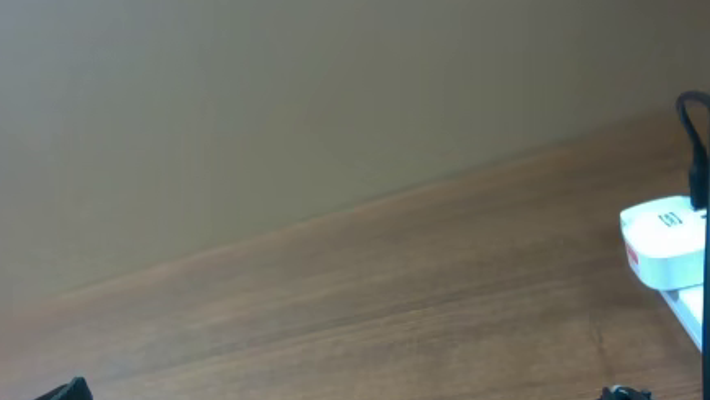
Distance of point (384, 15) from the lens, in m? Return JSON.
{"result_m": 0.553}
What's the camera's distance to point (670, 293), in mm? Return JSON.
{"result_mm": 315}
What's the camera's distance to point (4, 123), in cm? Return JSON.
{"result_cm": 63.1}
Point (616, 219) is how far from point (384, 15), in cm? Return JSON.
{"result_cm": 30.1}
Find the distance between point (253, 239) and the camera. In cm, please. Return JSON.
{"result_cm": 66.6}
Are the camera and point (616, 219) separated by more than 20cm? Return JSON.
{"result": true}
